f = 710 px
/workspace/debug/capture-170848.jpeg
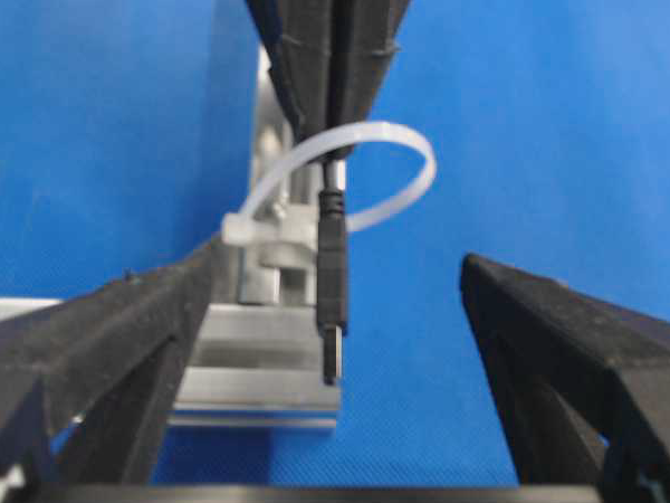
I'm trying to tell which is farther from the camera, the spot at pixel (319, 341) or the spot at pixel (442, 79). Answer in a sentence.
The more distant is the spot at pixel (442, 79).
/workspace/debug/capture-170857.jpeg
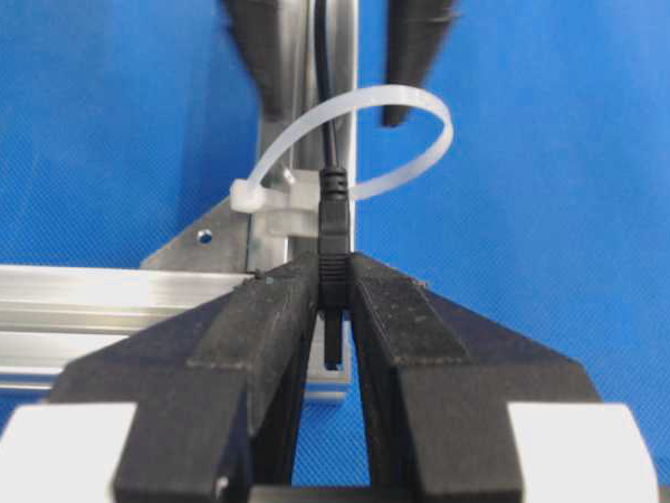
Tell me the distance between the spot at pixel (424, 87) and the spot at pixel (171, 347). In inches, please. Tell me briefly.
Roughly 7.6 in in a straight line.
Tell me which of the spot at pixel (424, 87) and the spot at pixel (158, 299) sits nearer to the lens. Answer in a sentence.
The nearer one is the spot at pixel (158, 299).
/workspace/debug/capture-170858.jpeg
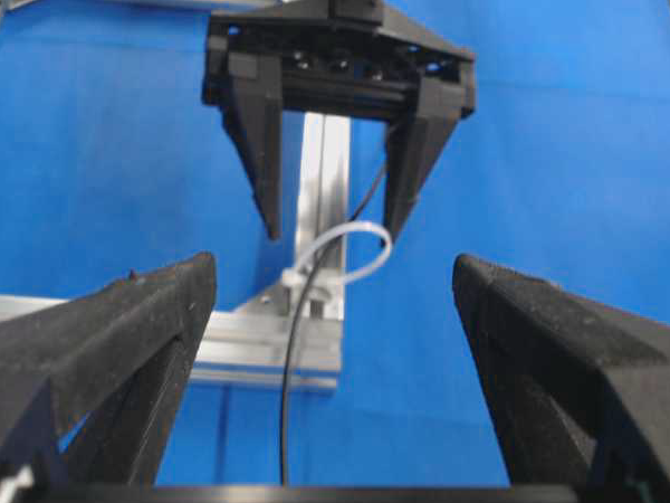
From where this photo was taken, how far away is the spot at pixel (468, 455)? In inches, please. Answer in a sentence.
The depth is 14.7 in.
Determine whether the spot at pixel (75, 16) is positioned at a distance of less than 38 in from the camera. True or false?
True
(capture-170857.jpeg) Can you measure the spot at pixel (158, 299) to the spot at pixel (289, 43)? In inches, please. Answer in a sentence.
That's roughly 3.6 in.
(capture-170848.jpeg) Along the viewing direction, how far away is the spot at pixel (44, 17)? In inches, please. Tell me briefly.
About 10.8 in from the camera.
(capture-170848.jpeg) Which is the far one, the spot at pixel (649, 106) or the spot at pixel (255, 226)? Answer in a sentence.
The spot at pixel (649, 106), it's more distant.
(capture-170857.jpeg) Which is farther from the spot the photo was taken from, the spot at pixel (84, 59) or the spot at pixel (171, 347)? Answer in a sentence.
The farther one is the spot at pixel (84, 59).
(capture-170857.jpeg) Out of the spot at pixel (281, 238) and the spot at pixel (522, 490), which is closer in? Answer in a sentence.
The spot at pixel (522, 490) is nearer the lens.
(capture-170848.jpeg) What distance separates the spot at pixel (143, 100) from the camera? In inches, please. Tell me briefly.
Around 10.3 in.
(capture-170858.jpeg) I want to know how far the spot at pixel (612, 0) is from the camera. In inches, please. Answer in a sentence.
It's about 26.0 in away.
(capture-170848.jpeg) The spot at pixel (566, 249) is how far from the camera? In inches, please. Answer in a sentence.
It's roughly 9.7 in from the lens.
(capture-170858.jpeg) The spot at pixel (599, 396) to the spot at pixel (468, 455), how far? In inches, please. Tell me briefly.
Looks like 11.9 in.
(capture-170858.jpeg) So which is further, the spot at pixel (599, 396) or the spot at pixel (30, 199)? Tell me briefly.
The spot at pixel (30, 199).
